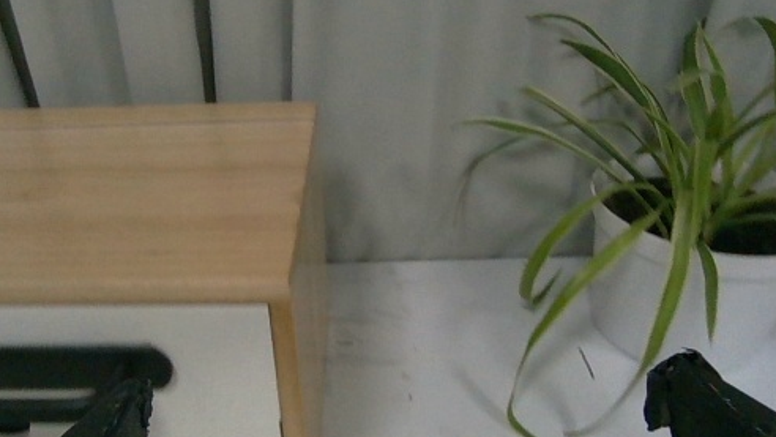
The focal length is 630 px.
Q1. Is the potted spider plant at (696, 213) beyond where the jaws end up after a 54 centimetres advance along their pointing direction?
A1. no

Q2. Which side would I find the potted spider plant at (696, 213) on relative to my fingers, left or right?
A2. right

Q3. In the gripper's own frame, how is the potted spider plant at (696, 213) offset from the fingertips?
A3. right 25.3 centimetres; down 13.5 centimetres; forward 31.8 centimetres

